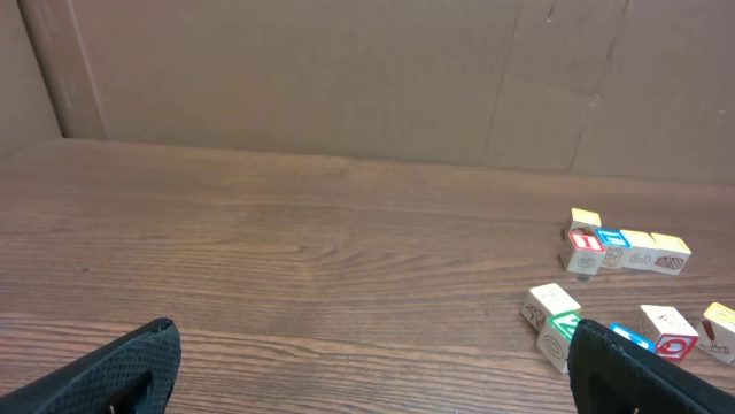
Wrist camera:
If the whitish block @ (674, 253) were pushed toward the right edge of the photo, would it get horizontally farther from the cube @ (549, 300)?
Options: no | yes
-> yes
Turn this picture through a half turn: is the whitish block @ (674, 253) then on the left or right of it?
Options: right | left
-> left
